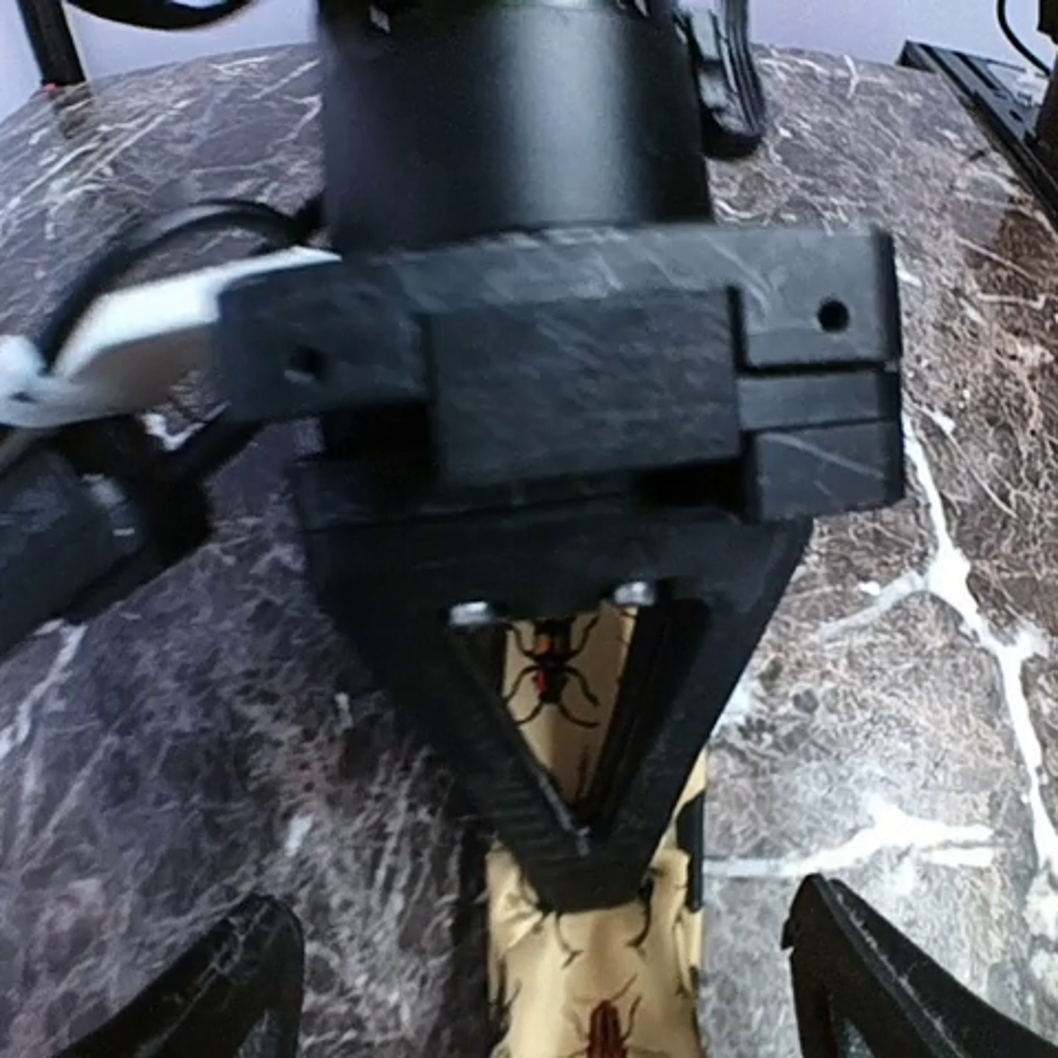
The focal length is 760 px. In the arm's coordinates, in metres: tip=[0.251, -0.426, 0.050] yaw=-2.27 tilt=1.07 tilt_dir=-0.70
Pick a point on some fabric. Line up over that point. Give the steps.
Fabric: at (596, 981)
Spot straight below the gripper: (550, 953)
Offset right in the image ~ 0.008 m
Offset up in the image ~ -0.005 m
Image right, in the arm's axes = (cos(yaw), sin(yaw)) = (cos(-2.27), sin(-2.27)) = (-0.644, -0.765)
Image up, in the arm's axes = (-sin(yaw), cos(yaw)) = (0.765, -0.644)
Move = offset right * image right + offset up * image up = 0.008 * (-0.644, -0.765) + (-0.005) * (0.765, -0.644) = (-0.009, -0.003) m
New position = tip + move = (0.251, -0.426) + (-0.009, -0.003) = (0.242, -0.429) m
Length of the move = sqrt((-0.009)**2 + (-0.003)**2) = 0.009 m
Lined up to begin with (within 0.02 m)? 0.009 < 0.02, so yes
